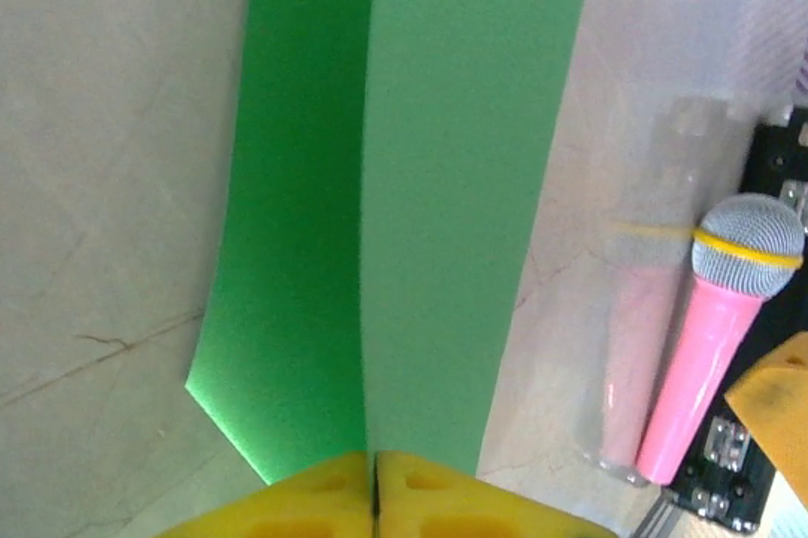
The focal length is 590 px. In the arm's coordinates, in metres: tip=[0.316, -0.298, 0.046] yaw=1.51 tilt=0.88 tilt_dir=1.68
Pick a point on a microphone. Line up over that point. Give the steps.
Microphone: pixel (752, 237)
Spot straight below the gripper: (289, 435)
Error right in the picture ≈ 0.286 m
Error up in the picture ≈ -0.023 m (measured in the arm's xy plane; from this camera angle, the point appears above the landing spot)
Picture right, in the arm's axes = (cos(yaw), sin(yaw)) = (cos(1.51), sin(1.51)) = (0.061, 0.998)
Picture up, in the arm's axes = (-sin(yaw), cos(yaw)) = (-0.998, 0.061)
Move = error right × picture right + error up × picture up = 0.286 × (0.061, 0.998) + (-0.023) × (-0.998, 0.061) = (0.040, 0.284) m
New position = tip + move = (0.316, -0.298) + (0.040, 0.284) = (0.356, -0.014) m
Length of the move = √(0.040² + 0.284²) = 0.287 m
Lined up before the move (within 0.02 m)? 0.287 ≥ 0.02, so no
